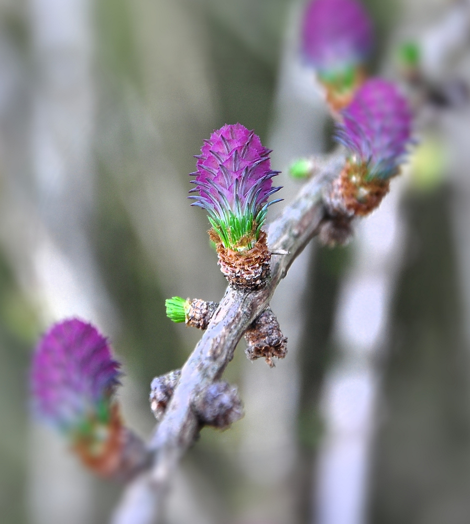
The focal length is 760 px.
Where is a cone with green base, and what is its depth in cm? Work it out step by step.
Position in the image: (236, 202)
Endpoints: (228, 125), (247, 290)
Span in pixels = sqrt((247 - 228)**2 + (290 - 125)**2) = 166 px
Actual span ~ 2.5 cm
Distance from the camera = focal length * actual span / span in pixels = 760 * 2.5 / 166 = 11.4 cm
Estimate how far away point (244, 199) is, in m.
0.114
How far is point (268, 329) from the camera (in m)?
0.122
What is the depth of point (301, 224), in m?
0.140
